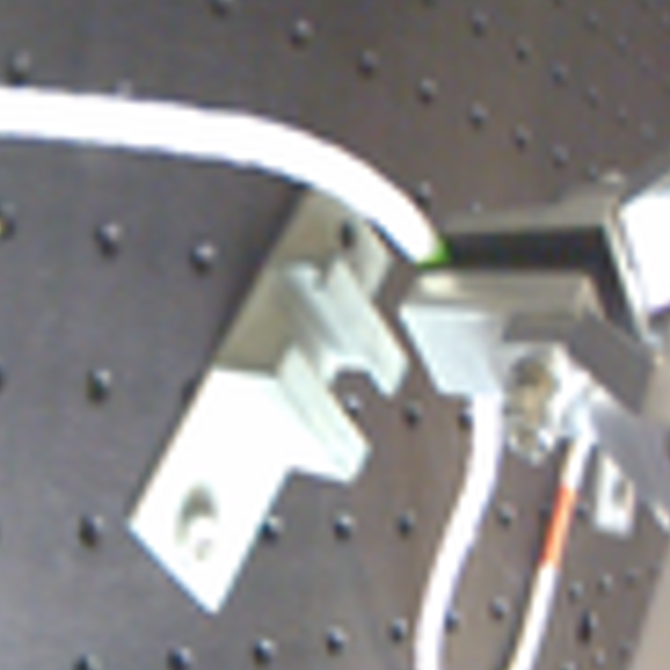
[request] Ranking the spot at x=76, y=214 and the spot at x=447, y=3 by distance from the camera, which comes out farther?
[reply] spot at x=447, y=3
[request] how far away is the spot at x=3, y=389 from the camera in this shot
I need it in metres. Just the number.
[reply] 0.152
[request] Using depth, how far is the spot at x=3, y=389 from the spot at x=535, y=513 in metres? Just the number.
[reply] 0.188
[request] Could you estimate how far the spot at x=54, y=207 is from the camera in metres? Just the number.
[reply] 0.159
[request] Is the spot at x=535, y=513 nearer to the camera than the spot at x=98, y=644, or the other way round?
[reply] spot at x=98, y=644
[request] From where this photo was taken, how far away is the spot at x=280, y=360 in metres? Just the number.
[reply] 0.165
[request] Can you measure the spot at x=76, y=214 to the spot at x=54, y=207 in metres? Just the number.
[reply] 0.005
